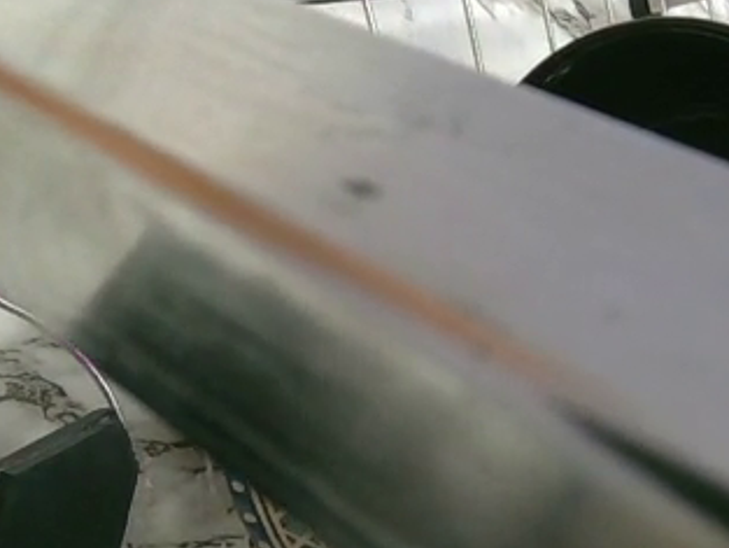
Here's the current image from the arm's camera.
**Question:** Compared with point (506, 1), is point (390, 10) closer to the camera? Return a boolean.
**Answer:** true

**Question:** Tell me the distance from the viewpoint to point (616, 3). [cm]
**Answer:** about 40.2 cm

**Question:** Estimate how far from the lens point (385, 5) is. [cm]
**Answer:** about 29.9 cm

